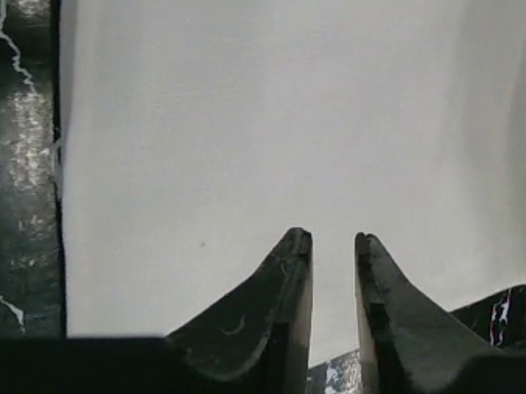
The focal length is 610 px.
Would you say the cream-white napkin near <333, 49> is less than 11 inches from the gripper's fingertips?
yep

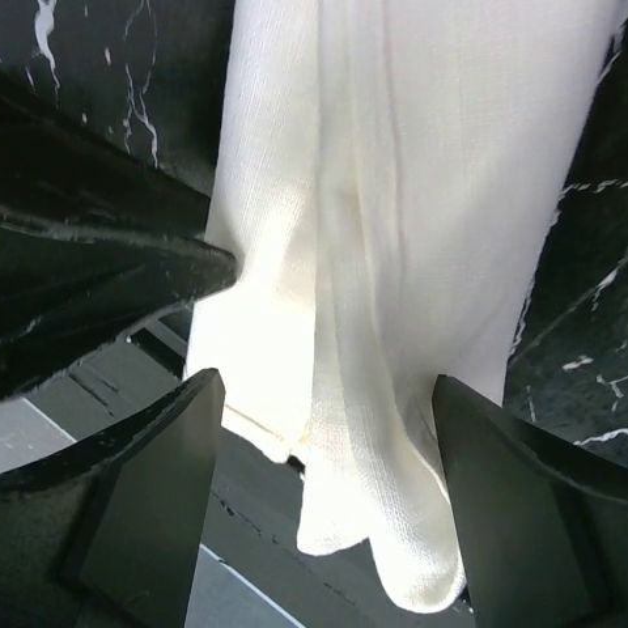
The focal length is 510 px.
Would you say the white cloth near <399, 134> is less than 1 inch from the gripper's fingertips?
nope

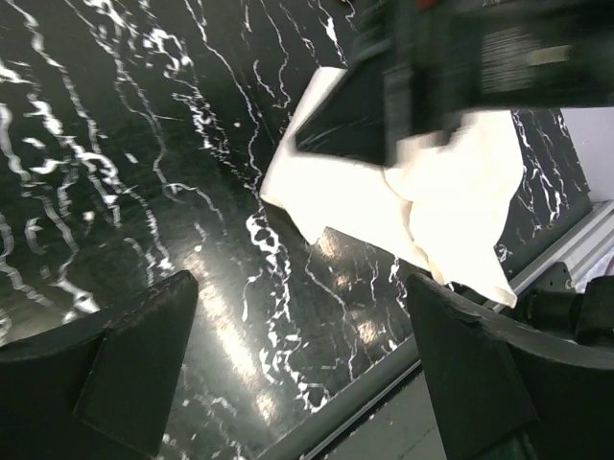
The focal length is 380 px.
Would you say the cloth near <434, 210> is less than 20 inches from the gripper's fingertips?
yep

